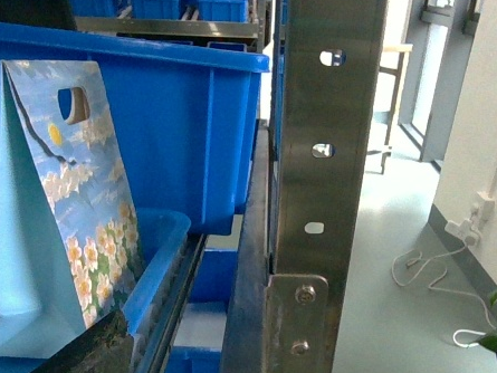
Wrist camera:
Prompt: How far to go forward till I'm level with the steel upright post located at (337,116)? [m] Digits only.
Response: 0.156

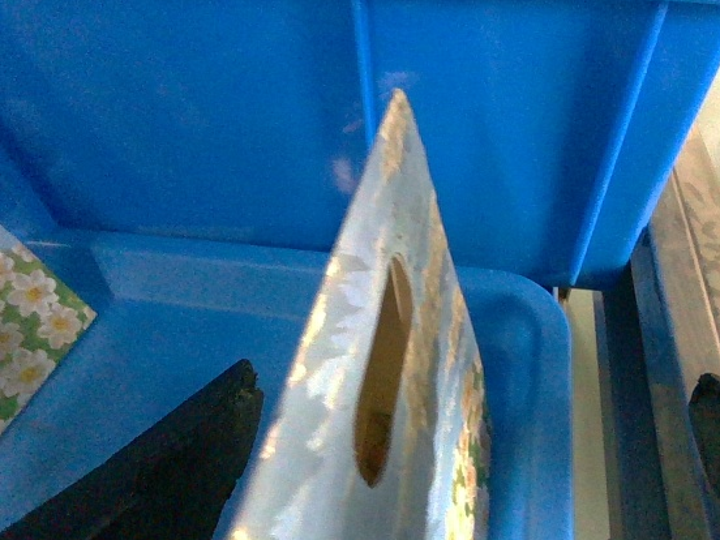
Prompt: How far to go forward till I'm level with the steel rail located at (711,329)? [m] Digits only.
Response: 0.107

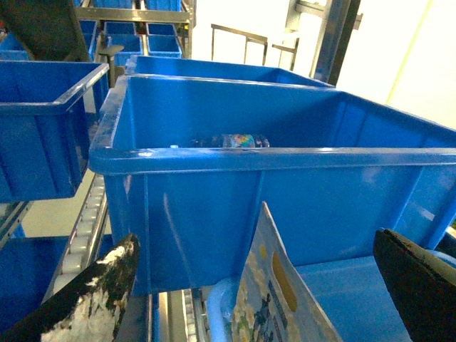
Prompt: How far to go forward till I'm level with the blue bin located at (285,193)? [m] Digits only.
Response: 0.154

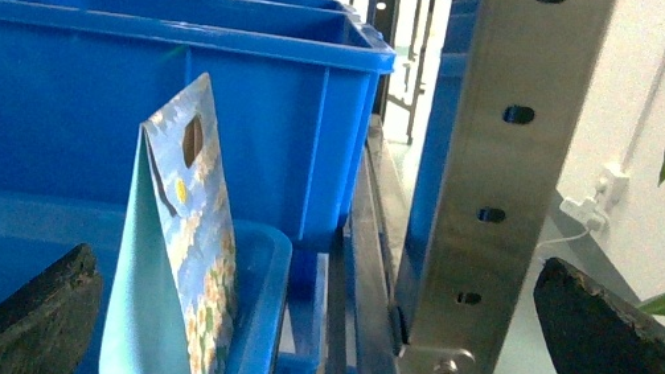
Prompt: How far to go forward till I'm level with the steel rack post located at (525,79)? [m] Digits only.
Response: 0.120

